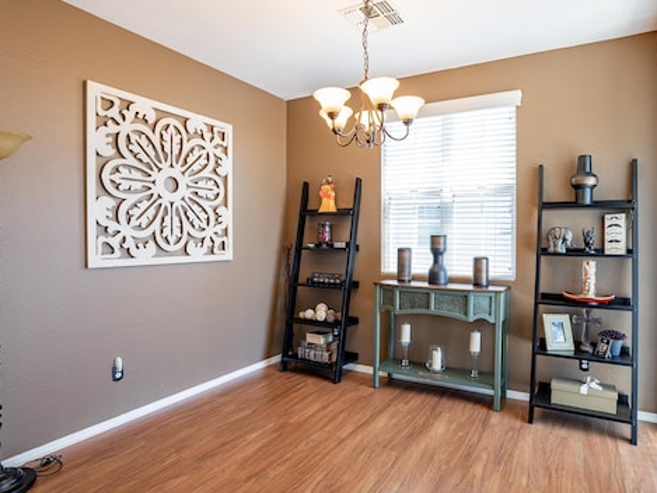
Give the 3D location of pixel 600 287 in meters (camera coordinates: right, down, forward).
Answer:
(1.99, 0.30, 2.62)

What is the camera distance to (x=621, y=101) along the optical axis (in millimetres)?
2498

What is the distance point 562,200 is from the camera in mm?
2747

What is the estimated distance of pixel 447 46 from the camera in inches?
111

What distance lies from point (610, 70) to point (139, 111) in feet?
11.2

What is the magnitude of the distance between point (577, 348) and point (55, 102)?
3748mm

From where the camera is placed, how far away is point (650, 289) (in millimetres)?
2456

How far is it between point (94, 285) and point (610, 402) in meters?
3.48

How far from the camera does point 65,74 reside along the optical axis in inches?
101

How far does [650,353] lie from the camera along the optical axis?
2.47 m

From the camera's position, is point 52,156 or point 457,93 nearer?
point 52,156

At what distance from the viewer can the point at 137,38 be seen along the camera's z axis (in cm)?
291

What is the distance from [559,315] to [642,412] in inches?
34.0

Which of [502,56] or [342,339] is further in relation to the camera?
[342,339]

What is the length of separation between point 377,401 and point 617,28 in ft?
10.6

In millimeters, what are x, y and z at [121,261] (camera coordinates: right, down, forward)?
(-1404, 95, 2856)

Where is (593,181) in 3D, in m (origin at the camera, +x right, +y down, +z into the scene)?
(1.83, -0.45, 2.44)

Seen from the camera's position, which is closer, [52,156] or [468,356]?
[52,156]

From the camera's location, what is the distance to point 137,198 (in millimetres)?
2927

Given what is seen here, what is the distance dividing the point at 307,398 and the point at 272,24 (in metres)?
2.81

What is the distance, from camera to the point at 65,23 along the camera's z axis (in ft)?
8.31
